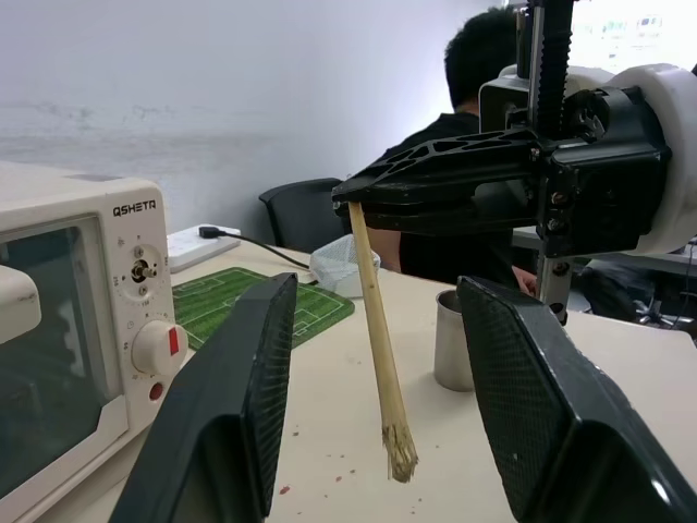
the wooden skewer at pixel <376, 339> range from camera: 0.109 meters.
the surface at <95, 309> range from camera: 0.257 meters.
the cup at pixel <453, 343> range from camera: 0.393 meters.
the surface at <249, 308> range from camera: 0.079 meters.
